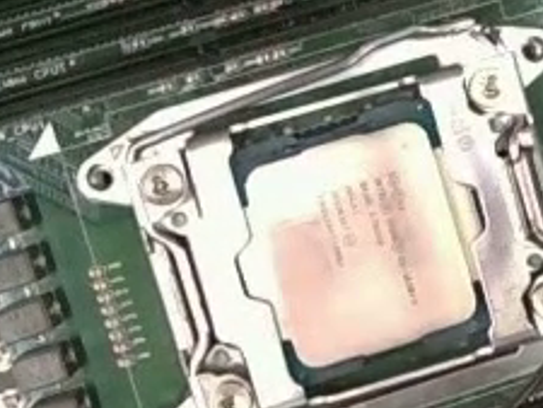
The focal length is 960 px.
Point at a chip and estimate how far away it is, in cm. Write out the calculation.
Pixel: (358, 254)
Edge pixels: (318, 148), (386, 352)
Apparent size = sqrt((386 - 318)^2 + (352 - 148)^2) = 215 px
True size: about 4.4 cm
Distance = focal length * true size / apparent size = 960 * 4.4 / 215 = 19.6 cm
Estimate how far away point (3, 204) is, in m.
0.188
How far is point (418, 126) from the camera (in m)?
0.194
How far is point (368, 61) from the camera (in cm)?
19.9
